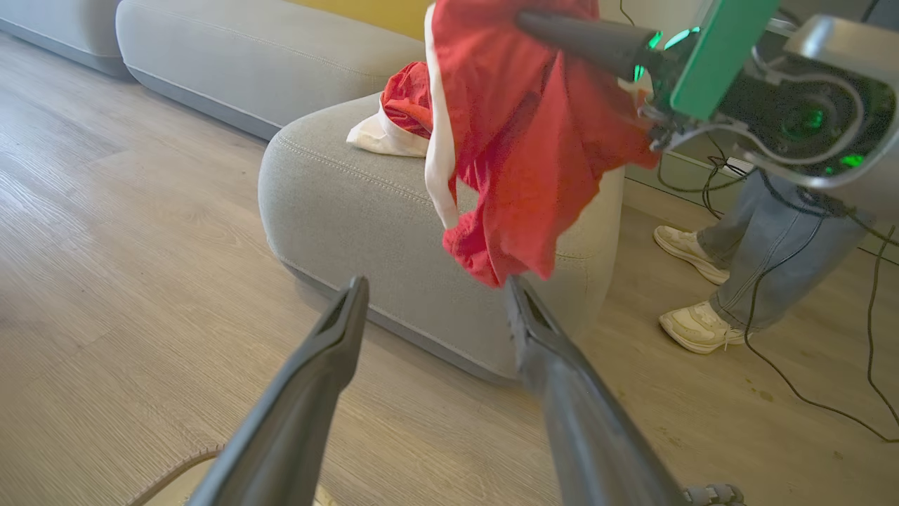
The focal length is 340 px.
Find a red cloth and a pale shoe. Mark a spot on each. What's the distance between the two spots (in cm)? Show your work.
Red cloth: pixel (548, 128), depth ≈ 20.7 cm
Pale shoe: pixel (694, 325), depth ≈ 81.0 cm
Offset across the image ≈ 60.1 cm
Depth offset = 81.0 - 20.7 = 60.3 cm
Total distance = √(offset across the image² + depth offset²) = √(60.1² + 60.3²) = 85.1 cm
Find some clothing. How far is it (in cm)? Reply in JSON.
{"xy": [763, 230], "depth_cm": 71.4}
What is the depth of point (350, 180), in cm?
49.8
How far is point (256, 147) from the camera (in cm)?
115.6
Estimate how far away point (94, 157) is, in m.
0.947
